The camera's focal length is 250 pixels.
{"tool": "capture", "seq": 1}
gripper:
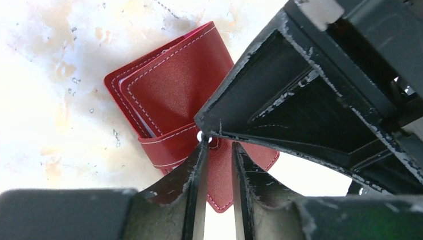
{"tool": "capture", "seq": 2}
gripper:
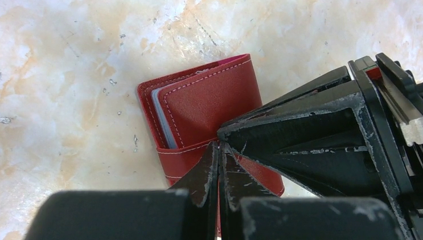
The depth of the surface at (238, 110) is 16.1 cm.
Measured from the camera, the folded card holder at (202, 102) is 14.9 cm away.
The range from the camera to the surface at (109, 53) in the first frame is 14.7 cm.
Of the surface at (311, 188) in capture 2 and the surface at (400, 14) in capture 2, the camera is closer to the surface at (311, 188) in capture 2.
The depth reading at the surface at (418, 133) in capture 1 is 6.6 cm.
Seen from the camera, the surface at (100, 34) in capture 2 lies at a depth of 14.4 cm.
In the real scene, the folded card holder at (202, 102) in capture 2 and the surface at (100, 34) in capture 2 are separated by 7.1 cm, point to point.
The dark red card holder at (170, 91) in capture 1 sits 14.1 cm from the camera.
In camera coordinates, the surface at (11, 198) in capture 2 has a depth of 14.0 cm.
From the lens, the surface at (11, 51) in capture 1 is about 13.0 cm away.
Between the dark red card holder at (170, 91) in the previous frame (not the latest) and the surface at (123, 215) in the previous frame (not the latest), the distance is 11.1 cm.
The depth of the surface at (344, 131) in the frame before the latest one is 9.7 cm.
